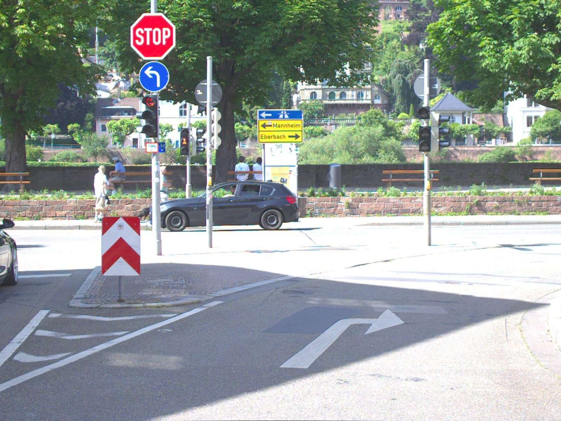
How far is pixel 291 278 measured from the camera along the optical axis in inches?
754

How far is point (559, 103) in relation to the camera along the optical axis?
4859cm

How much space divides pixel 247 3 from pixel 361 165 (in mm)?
11224

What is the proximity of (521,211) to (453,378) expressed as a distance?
30.9m

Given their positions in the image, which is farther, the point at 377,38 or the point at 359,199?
the point at 377,38

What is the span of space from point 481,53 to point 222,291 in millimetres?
31721

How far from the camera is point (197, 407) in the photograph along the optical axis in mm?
8642

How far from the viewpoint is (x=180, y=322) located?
1377cm

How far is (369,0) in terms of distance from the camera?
43619 millimetres

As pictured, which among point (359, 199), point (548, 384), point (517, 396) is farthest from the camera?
point (359, 199)

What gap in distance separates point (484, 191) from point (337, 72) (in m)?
6.66

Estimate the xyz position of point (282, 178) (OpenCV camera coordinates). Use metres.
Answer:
(0.08, -1.07, 39.92)

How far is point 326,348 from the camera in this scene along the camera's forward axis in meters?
11.8

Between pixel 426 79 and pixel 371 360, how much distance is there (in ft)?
53.2

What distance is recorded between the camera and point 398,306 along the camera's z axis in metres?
15.7

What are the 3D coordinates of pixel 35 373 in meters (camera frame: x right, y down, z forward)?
(-2.06, 1.36, 10.09)

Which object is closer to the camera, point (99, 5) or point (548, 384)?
point (548, 384)

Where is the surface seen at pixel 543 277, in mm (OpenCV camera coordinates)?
(4418, 1114, 20228)

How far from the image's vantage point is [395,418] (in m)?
8.34

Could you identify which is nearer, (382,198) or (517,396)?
(517,396)

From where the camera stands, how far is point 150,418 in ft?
26.9

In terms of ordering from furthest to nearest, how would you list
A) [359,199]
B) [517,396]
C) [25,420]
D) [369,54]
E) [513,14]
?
[513,14], [369,54], [359,199], [517,396], [25,420]

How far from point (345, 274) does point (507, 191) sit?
2227 cm
